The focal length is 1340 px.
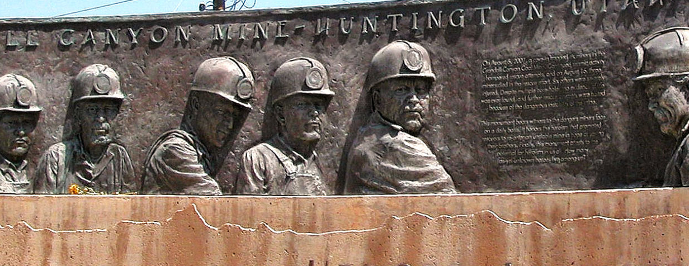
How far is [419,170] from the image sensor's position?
1034cm

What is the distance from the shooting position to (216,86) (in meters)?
11.3

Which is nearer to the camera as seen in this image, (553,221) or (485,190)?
(553,221)

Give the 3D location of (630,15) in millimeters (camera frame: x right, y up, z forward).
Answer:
(2085, 857, 9639)

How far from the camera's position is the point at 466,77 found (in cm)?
1043

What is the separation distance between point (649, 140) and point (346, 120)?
261 cm

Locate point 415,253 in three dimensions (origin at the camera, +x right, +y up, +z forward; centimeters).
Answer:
(47, -80, 891)

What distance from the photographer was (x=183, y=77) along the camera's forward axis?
458 inches

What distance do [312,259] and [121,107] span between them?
10.6ft

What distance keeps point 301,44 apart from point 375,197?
2.41 meters

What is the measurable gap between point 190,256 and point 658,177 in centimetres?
337

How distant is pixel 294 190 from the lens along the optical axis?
10759mm

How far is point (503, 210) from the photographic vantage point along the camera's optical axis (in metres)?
8.68

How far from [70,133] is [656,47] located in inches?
209

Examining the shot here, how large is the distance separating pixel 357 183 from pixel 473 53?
4.52 feet

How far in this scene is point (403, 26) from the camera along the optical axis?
1076 centimetres

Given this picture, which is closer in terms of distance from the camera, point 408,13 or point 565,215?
point 565,215

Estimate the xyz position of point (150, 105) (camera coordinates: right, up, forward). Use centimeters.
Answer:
(-166, 23, 1167)

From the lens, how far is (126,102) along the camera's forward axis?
11.8 meters

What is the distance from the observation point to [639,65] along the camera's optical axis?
9.39 meters
